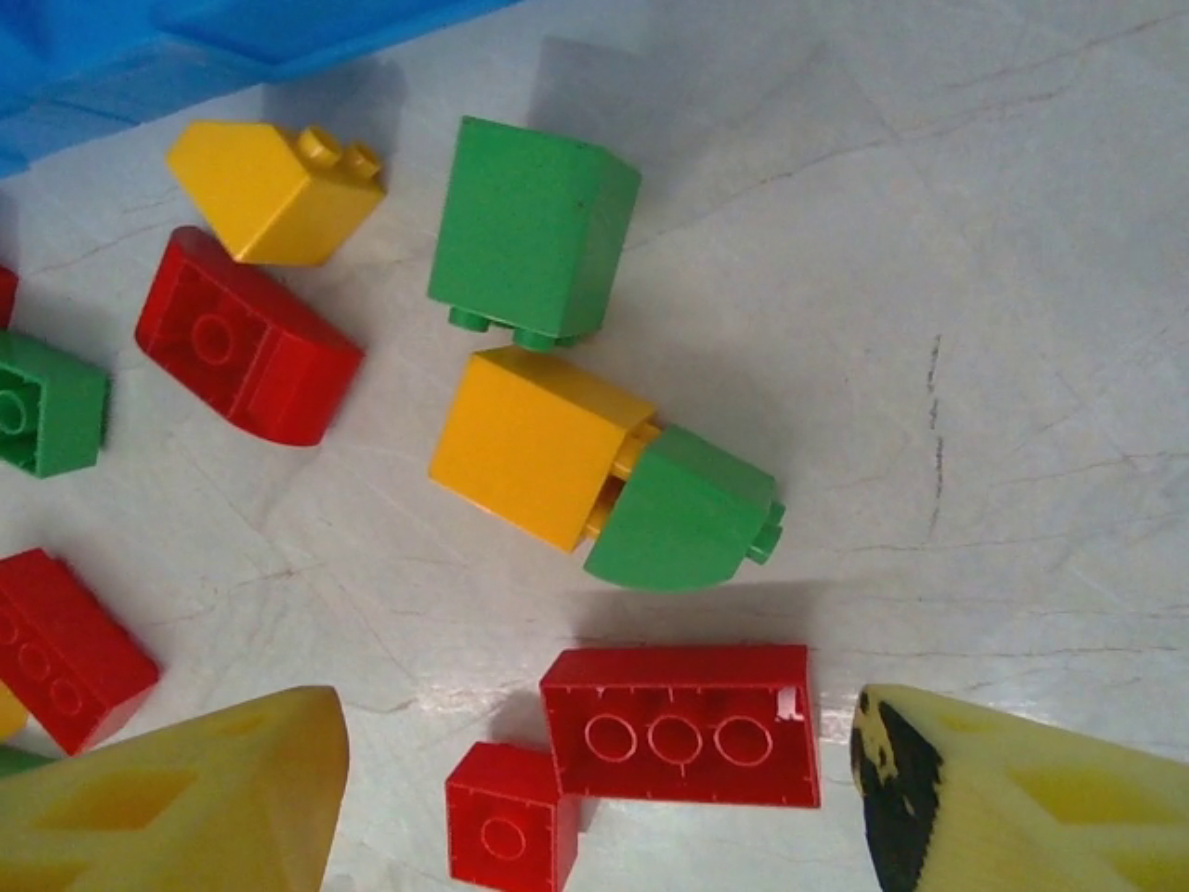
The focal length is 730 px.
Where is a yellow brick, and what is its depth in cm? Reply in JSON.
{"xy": [541, 448], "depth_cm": 15.8}
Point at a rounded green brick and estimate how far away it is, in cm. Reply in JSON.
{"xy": [679, 511], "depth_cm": 15.2}
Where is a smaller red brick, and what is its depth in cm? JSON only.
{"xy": [506, 818], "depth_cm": 19.2}
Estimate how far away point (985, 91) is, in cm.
14.7
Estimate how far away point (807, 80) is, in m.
0.156
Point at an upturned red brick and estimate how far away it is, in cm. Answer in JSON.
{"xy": [679, 727], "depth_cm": 17.6}
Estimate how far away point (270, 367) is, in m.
0.186
